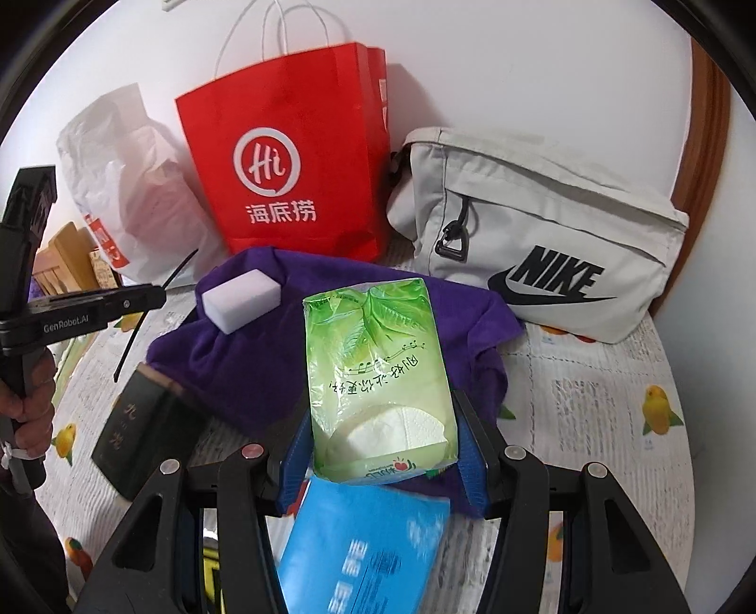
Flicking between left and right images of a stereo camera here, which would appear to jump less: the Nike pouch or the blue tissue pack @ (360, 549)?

the Nike pouch

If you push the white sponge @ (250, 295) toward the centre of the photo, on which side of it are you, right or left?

left

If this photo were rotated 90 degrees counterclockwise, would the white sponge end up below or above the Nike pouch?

below

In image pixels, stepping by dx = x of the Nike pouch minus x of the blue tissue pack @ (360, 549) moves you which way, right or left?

right

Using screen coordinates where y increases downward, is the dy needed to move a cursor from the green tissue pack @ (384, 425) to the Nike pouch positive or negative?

negative

